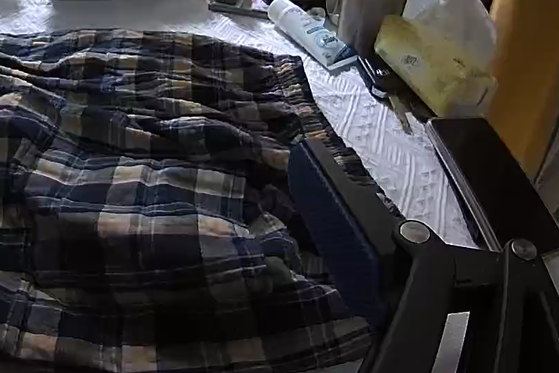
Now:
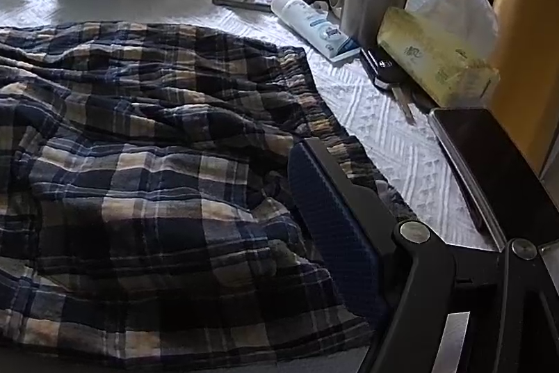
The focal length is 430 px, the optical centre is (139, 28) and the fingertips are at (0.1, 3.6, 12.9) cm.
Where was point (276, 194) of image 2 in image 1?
[273, 208]
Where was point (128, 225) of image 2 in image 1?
[124, 241]
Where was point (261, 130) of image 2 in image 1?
[257, 144]
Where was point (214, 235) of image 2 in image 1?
[210, 252]
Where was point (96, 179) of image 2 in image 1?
[92, 192]
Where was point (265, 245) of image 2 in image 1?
[262, 262]
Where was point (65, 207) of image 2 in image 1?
[60, 221]
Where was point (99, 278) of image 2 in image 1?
[95, 292]
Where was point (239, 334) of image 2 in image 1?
[235, 348]
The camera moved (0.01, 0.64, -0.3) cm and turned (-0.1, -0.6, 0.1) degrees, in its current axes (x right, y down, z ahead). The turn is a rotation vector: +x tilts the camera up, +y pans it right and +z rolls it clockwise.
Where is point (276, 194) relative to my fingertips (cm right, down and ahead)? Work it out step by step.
In image 1: (273, 208)
Lens distortion: too large to triangulate
Depth ~ 20.7 cm
Right of the camera ~ 7.2 cm
Down from the camera ~ 8.8 cm
From the fingertips = (right, down, depth) - fingertips = (7.2, 8.8, 20.7) - (0.1, 3.6, 12.9) = (7.1, 5.2, 7.8) cm
Between the fingers? no
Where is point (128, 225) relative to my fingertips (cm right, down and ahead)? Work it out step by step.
In image 1: (124, 241)
Lens distortion: too large to triangulate
Depth ~ 18.3 cm
Right of the camera ~ -0.5 cm
Down from the camera ~ 9.1 cm
From the fingertips = (right, down, depth) - fingertips = (-0.5, 9.1, 18.3) - (0.1, 3.6, 12.9) = (-0.6, 5.5, 5.4) cm
Between the fingers? no
